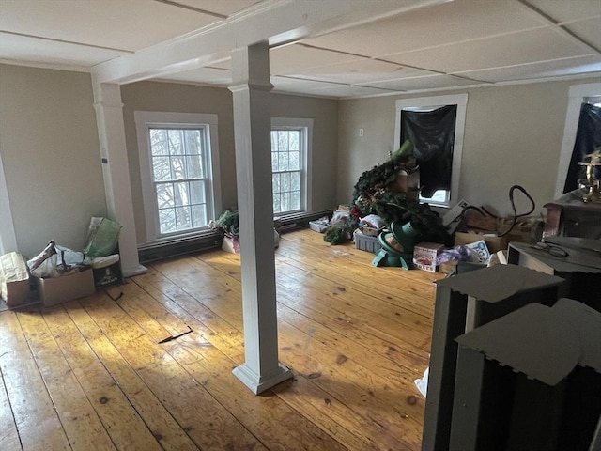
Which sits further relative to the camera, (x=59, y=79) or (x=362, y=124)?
(x=362, y=124)

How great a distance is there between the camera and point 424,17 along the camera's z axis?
6.09ft

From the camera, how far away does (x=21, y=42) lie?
2.52m

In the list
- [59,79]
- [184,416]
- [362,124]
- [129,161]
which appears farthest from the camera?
[362,124]

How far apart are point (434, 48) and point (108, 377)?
302 centimetres

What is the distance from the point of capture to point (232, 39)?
1959 millimetres

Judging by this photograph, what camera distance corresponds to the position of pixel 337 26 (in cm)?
165

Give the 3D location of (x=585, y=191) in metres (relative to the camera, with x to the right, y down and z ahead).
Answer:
(2.11, -0.25, 2.79)

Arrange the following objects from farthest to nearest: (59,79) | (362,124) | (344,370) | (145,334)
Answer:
(362,124) → (59,79) → (145,334) → (344,370)

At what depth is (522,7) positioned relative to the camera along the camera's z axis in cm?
174

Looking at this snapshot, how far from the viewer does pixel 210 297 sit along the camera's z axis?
3572 mm

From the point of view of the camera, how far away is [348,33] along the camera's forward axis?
84.4 inches

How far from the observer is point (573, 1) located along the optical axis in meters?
1.65

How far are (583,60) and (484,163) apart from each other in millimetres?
1760

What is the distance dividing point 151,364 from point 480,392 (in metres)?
2.35

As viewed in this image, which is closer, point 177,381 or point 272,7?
point 272,7

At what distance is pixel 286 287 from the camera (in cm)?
382

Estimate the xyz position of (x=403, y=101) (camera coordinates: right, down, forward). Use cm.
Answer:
(144, -175, 530)

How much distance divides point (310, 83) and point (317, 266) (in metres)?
2.13

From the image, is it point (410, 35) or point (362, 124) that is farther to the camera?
point (362, 124)

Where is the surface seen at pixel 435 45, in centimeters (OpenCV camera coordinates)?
(87, -117, 245)

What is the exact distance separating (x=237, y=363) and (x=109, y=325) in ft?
4.01

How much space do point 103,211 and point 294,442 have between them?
3.13 meters
